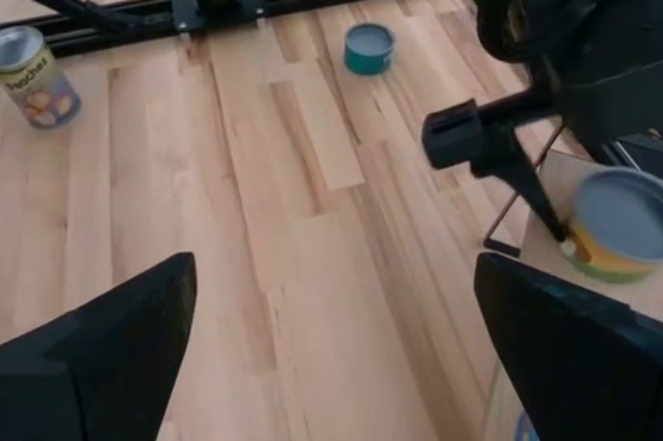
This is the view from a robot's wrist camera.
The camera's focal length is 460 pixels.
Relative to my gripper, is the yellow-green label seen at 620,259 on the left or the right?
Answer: right
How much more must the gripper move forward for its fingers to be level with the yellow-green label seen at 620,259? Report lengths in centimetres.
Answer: 13.5
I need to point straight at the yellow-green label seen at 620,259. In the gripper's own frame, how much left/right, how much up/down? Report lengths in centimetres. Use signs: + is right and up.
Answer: [17.2, -7.2]
